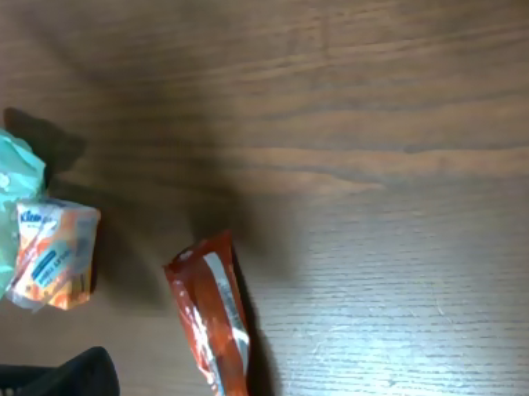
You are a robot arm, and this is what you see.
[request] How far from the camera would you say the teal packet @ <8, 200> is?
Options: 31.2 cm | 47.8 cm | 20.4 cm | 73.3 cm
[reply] 31.2 cm
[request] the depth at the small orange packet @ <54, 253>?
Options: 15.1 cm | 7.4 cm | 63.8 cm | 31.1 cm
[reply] 31.1 cm
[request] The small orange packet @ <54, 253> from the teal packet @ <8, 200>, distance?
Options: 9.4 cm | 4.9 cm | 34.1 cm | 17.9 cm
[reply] 4.9 cm
